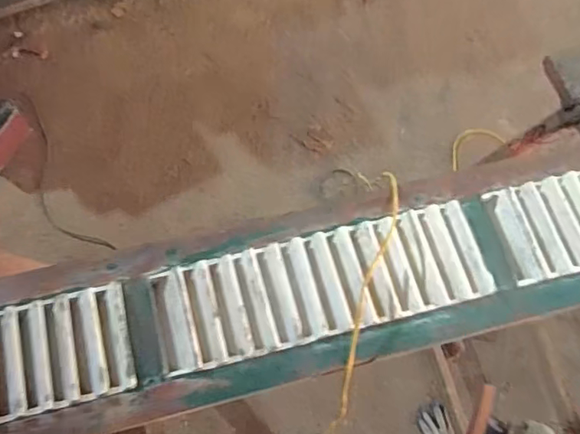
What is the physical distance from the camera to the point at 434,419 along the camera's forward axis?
1.486 metres

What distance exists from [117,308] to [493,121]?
61.47 inches

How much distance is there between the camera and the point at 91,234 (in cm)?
166.7

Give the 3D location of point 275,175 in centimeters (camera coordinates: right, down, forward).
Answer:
(-5.1, -12.6, 178.0)

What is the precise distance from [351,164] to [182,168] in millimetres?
566

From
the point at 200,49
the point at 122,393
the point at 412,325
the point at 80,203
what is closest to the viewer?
the point at 122,393

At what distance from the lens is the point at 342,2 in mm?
2187

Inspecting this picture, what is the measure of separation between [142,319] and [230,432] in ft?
2.441

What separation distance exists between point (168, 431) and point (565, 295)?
1.051m

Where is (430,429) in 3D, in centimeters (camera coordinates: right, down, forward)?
(40.0, 61.2, 147.0)

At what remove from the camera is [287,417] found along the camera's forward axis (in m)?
1.430

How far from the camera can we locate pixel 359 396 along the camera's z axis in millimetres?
1472

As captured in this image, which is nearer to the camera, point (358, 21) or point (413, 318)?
point (413, 318)

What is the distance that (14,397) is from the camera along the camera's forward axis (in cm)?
75.3

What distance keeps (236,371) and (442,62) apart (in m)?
1.577

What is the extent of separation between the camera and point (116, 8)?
2.113m

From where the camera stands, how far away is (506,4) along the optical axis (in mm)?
2267

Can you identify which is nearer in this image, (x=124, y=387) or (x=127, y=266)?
(x=124, y=387)

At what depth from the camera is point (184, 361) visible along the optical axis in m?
0.793

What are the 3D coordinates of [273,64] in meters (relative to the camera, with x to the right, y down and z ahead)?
(-0.064, -0.553, 2.054)

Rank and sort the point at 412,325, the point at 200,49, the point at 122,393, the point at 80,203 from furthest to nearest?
the point at 200,49 → the point at 80,203 → the point at 412,325 → the point at 122,393

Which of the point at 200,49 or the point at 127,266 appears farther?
the point at 200,49

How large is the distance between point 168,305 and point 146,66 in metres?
1.440
